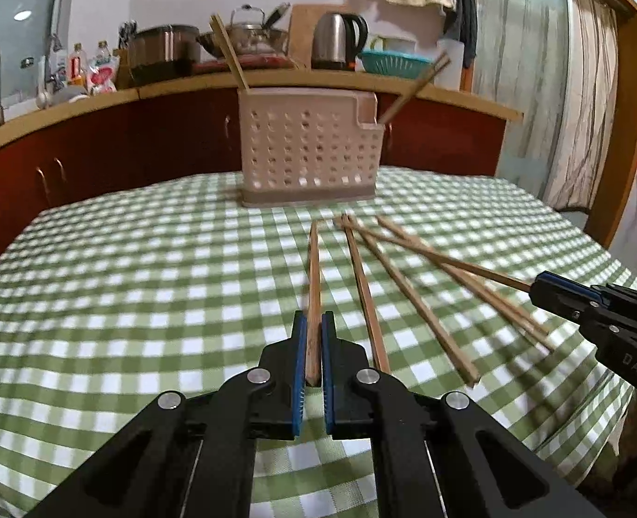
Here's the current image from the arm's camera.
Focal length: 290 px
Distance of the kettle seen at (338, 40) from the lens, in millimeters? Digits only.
704
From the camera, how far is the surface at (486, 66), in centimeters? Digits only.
109.5
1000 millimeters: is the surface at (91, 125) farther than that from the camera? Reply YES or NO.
NO
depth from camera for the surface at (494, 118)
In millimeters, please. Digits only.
599
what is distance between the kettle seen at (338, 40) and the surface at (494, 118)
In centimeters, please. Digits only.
52.5
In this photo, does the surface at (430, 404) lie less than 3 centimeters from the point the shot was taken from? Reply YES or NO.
NO
